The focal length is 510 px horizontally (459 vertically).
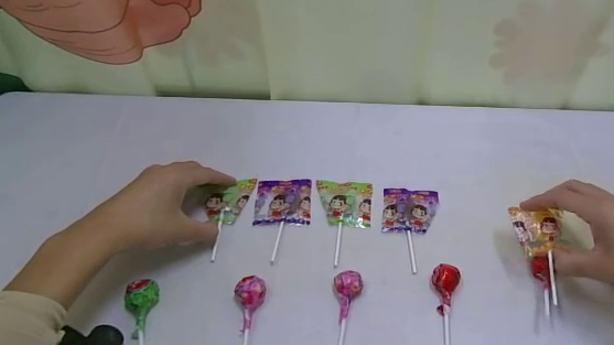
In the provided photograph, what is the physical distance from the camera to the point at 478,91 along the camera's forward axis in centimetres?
65.4

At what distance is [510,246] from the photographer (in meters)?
0.518

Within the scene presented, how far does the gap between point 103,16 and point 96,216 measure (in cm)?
27.2

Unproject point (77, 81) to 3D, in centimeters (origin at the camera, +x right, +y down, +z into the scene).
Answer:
(-27.8, -12.8, 69.2)

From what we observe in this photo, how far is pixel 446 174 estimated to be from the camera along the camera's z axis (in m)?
0.586

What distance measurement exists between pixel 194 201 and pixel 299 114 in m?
0.181

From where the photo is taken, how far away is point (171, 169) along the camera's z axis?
514 mm

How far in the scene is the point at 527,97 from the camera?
0.656 meters

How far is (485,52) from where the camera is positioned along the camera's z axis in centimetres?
59.8

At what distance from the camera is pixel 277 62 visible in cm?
62.9

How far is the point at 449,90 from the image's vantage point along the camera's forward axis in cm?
65.9

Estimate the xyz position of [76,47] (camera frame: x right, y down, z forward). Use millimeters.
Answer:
(-259, -162, 635)

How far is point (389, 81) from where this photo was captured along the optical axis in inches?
25.63

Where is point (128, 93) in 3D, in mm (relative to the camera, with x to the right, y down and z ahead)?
(-226, -116, 714)
